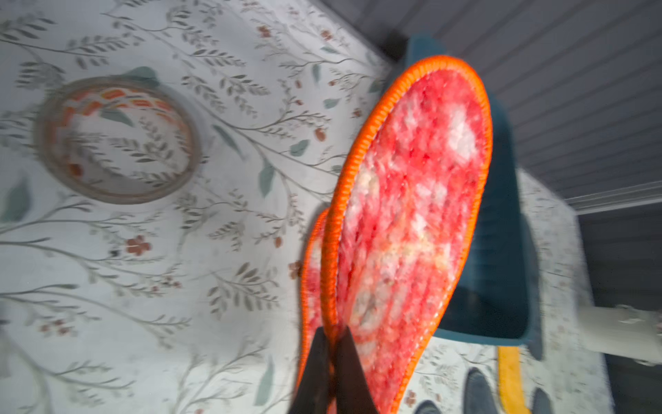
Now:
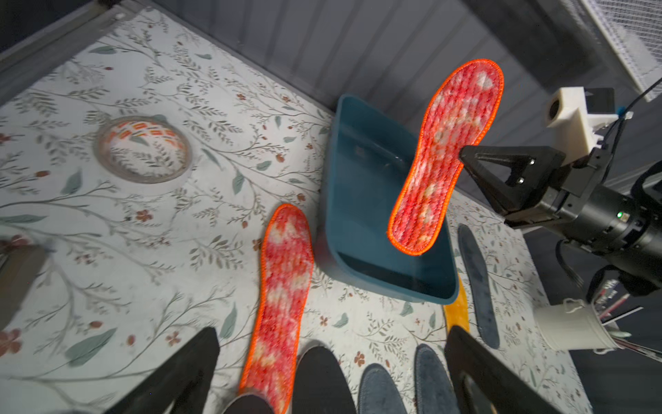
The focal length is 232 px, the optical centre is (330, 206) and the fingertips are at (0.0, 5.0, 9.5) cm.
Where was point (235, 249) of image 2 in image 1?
[267, 280]
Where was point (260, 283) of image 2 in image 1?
[301, 325]
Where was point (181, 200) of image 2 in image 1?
[190, 214]
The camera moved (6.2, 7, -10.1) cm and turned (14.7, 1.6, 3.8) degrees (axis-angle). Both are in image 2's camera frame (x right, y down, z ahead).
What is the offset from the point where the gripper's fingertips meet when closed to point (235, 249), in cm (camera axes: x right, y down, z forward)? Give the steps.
In image 1: (267, 280)
Lens distortion: small
Without the rotation = (267, 280) rotated by (-14.7, -1.6, -3.8) degrees = (259, 359)
Shift in y = 359 - 249 = 110 px
Pixels from centre = 359 - 206 = 153 px
Depth = (focal length * move down - pixels from centre * move ahead) / shift = (232 * 7 - 153 * (-10.1)) / 110 = (1624 - (-1545.3)) / 110 = 3169.3 / 110 = 28.8 cm
Right of the camera: about -11.9 cm
Down from the camera: about 4.9 cm
From the fingertips = (right, down, depth) - fingertips = (-11.9, 4.9, 28.8) - (0.0, 5.0, 9.5) = (-11.9, -0.1, 19.3) cm
Between the fingers? no
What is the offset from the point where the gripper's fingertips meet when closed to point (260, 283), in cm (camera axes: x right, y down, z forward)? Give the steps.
In image 1: (301, 325)
Lens distortion: small
Without the rotation = (301, 325) rotated by (-14.7, -1.6, -3.8) degrees = (300, 417)
Shift in y = 417 - 283 = 134 px
Pixels from centre = 417 - 206 = 211 px
Depth = (focal length * move down - pixels from centre * move ahead) / shift = (232 * 7 - 211 * (-10.1)) / 134 = (1624 - (-2131.1)) / 134 = 3755.1 / 134 = 28.0 cm
Right of the camera: about -8.5 cm
Down from the camera: about 8.7 cm
From the fingertips = (right, down, depth) - fingertips = (-8.5, 8.7, 28.0) - (0.0, 5.0, 9.5) = (-8.5, 3.7, 18.5) cm
Between the fingers? no
